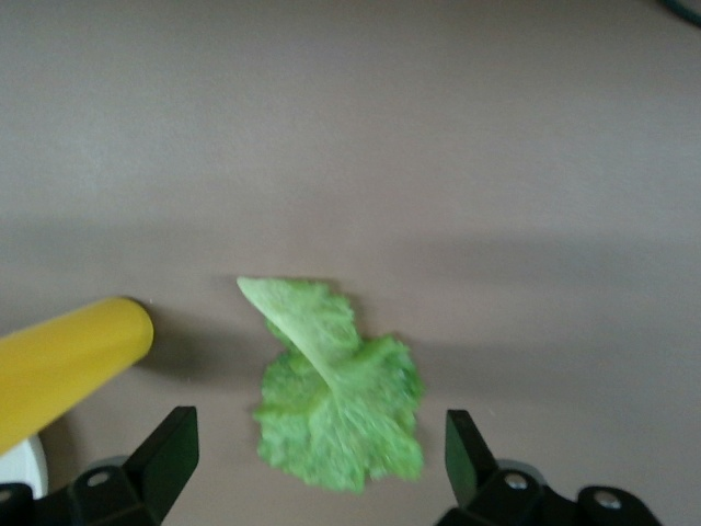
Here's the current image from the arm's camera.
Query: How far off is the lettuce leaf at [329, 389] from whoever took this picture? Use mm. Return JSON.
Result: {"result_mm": 271}
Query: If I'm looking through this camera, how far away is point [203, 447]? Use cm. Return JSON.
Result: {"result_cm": 30.1}
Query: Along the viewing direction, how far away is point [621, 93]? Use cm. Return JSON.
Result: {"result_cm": 25.8}
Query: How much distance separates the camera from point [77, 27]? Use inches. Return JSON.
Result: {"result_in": 10.2}
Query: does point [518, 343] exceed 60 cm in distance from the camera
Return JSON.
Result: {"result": false}
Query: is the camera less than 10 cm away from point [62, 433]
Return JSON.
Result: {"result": false}
